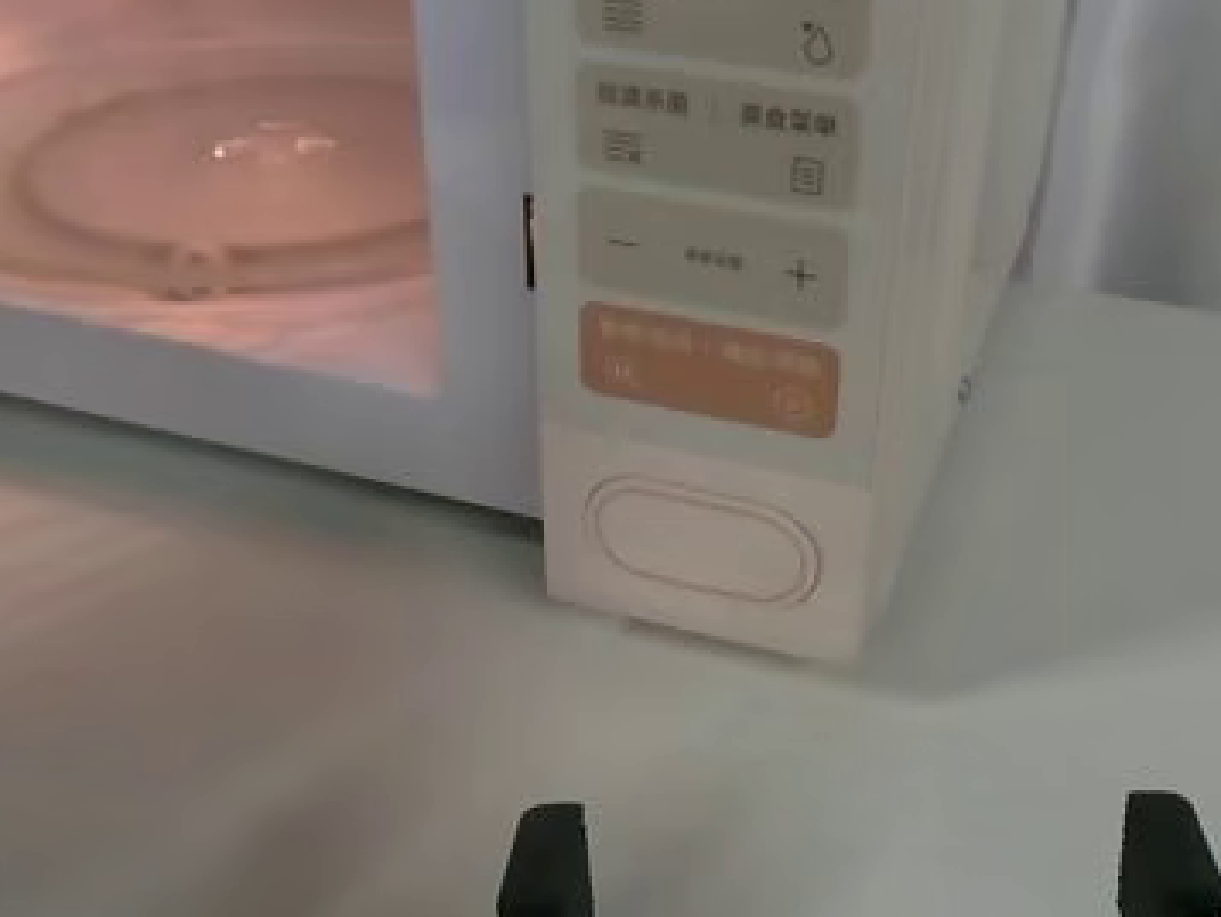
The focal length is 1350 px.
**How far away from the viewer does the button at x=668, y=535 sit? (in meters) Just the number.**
0.319

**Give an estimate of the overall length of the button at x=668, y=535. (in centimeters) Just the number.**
5.7

